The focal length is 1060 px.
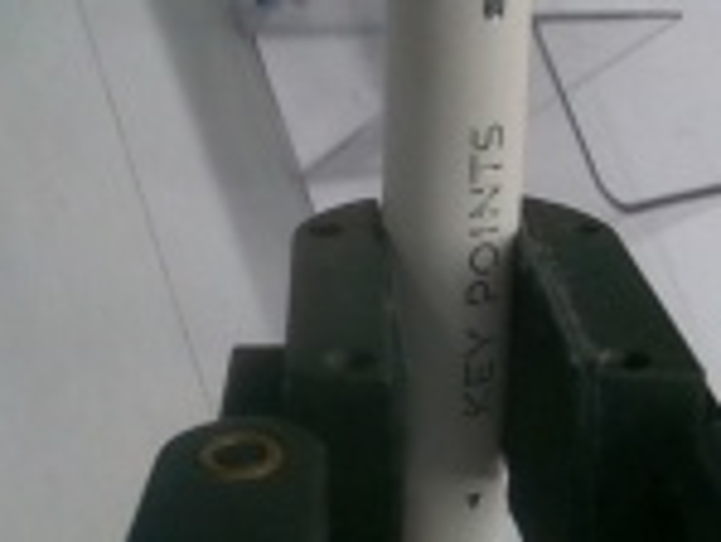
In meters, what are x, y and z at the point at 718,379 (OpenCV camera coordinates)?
(0.111, 0.033, 0.328)

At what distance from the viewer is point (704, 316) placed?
33.5 centimetres

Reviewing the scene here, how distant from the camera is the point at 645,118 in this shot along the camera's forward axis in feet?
0.816

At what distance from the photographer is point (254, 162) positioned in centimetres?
25.7

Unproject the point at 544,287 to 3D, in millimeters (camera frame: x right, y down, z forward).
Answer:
(15, 1, 87)

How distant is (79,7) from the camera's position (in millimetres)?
243

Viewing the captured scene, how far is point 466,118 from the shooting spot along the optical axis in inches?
3.50

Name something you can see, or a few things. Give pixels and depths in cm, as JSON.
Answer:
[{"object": "white pen", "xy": [457, 137], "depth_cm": 9.0}]

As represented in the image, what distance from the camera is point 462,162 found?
90mm

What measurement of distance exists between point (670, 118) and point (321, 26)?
87 mm

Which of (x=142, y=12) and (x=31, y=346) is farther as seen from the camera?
(x=142, y=12)

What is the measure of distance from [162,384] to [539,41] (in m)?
0.105

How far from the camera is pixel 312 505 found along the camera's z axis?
0.067m

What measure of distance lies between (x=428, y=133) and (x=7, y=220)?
149 mm

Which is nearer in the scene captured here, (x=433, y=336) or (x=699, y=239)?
(x=433, y=336)

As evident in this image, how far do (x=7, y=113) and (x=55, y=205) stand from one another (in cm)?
2.3

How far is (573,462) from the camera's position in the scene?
3.04 inches

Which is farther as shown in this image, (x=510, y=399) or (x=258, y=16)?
(x=258, y=16)
